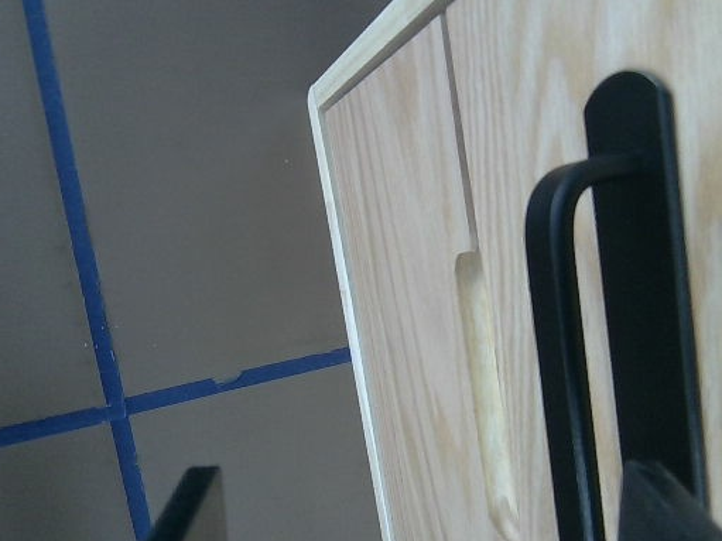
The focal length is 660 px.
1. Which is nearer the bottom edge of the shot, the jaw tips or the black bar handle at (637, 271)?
the jaw tips
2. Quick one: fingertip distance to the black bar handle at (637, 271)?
83 millimetres
